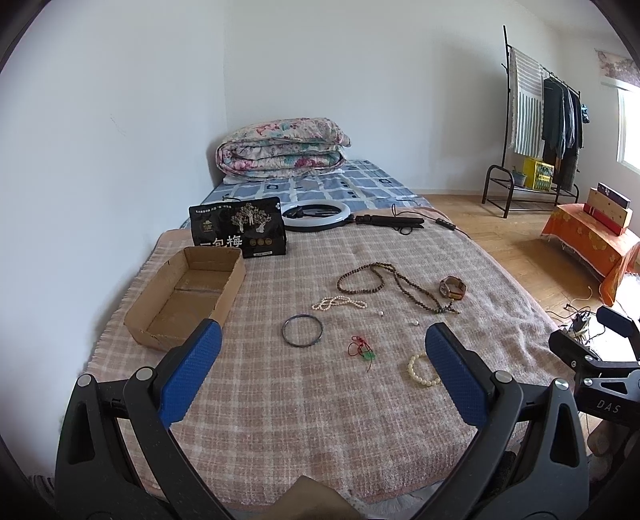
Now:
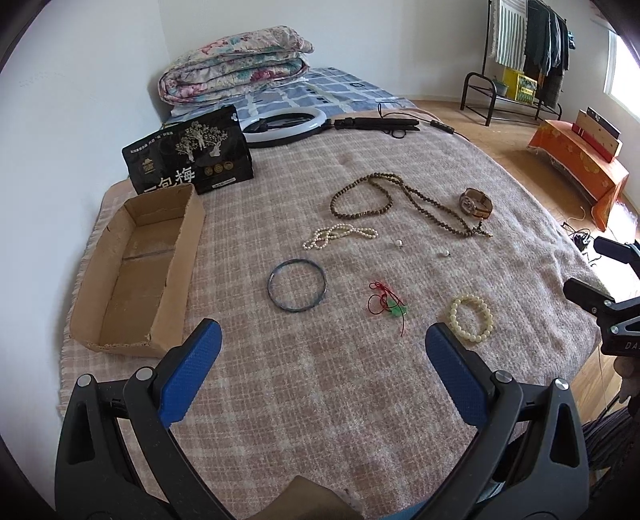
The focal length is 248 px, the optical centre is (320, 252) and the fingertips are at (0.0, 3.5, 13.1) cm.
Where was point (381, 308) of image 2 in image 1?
[356, 352]
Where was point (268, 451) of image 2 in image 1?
[254, 432]
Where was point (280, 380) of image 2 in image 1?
[277, 386]
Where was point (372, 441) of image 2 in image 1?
[331, 438]
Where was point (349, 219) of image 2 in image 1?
[348, 293]
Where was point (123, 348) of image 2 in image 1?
[171, 340]
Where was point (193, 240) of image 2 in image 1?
[234, 289]
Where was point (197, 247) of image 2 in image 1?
[236, 294]
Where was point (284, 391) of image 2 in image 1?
[278, 393]
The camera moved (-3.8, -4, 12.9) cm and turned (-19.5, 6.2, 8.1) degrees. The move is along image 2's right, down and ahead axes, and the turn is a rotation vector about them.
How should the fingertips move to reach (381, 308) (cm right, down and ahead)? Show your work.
In image 1: (356, 352)
Lens distortion: too large to triangulate
Depth by eye ≈ 25.9 cm
Right of the camera ≈ 6.6 cm
Down from the camera ≈ 6.1 cm
From the fingertips = (right, down, depth) − fingertips = (6.6, 6.1, 25.9) − (0.0, 3.5, 13.1) = (6.6, 2.6, 12.8) cm
Would the fingertips close on that exact spot? no
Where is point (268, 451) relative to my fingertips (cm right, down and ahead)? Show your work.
In image 1: (254, 432)
Lens distortion: large, but it has little effect on this depth
Without the rotation = (254, 432) rotated by (19.5, -6.2, -8.1) degrees = (255, 336)
Parallax in y = 336 − 451 = -115 px
Pixels from centre = 336 − 252 = 84 px
Depth = (focal length × move down − pixels from centre × move ahead) ÷ parallax = (248 × (-4) − 84 × 12.9) ÷ (-115) = (-992 − 1083.6) ÷ (-115) = -2075.6 ÷ (-115) = 18.0 cm
Right of the camera ≈ -5.2 cm
Down from the camera ≈ 19.7 cm
From the fingertips = (right, down, depth) − fingertips = (-5.2, 19.7, 18.0) − (0.0, 3.5, 13.1) = (-5.2, 16.2, 4.9) cm
Would the fingertips close on that exact spot? no
